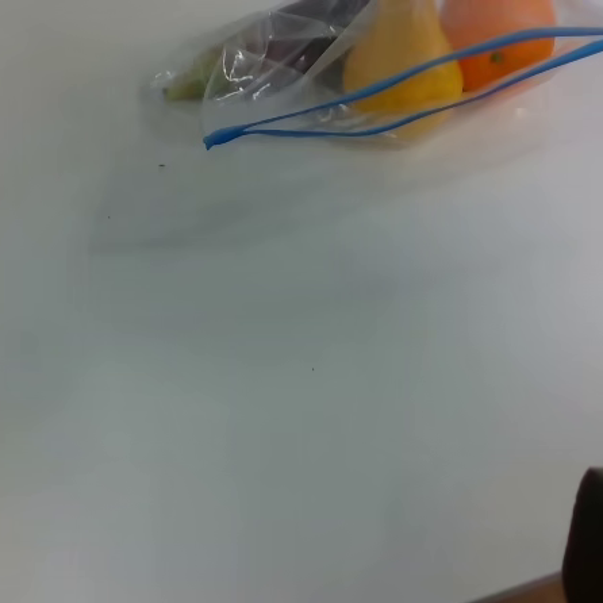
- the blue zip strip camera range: 50.7 centimeters.
